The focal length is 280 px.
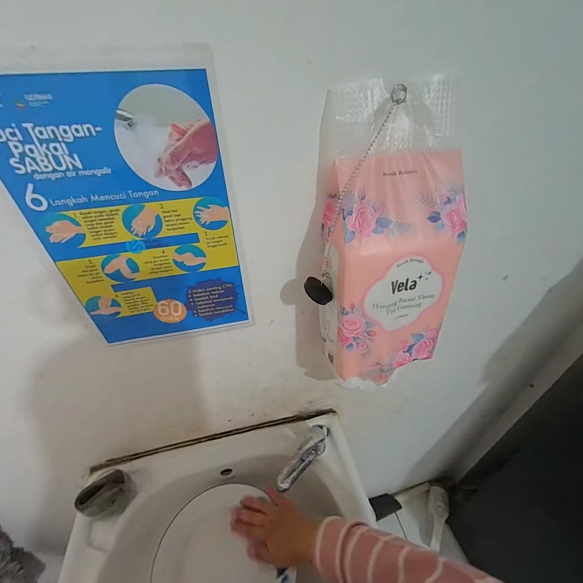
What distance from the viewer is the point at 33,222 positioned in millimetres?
266

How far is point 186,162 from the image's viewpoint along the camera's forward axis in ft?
0.879

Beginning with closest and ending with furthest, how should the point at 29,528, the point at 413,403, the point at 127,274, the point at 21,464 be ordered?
the point at 127,274, the point at 21,464, the point at 29,528, the point at 413,403

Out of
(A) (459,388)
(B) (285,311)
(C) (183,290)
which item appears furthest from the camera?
(A) (459,388)

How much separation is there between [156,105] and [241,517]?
2.122 ft

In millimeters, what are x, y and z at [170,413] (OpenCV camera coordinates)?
(-218, 220, 503)

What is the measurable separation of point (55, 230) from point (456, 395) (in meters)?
1.053

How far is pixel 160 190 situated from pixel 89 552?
60.1 centimetres

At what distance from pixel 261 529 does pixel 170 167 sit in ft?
1.975

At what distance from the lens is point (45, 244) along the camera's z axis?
0.918 feet

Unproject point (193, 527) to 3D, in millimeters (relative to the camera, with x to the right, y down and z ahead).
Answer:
(-183, 440, 519)

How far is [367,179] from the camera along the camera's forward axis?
0.285m

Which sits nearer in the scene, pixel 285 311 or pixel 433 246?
pixel 433 246

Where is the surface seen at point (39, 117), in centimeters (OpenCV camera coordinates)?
(-20.2, -14.0, 22.4)

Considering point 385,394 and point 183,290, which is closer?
point 183,290

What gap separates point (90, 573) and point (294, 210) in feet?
2.142

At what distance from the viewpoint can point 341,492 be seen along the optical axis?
52.6cm

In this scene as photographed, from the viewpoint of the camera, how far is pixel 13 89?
211mm

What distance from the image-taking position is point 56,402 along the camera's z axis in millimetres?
420

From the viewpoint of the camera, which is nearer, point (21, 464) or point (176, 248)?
point (176, 248)

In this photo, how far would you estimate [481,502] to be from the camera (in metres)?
1.127

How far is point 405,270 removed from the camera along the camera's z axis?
307 mm

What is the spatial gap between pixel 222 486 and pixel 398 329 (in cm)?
49.9
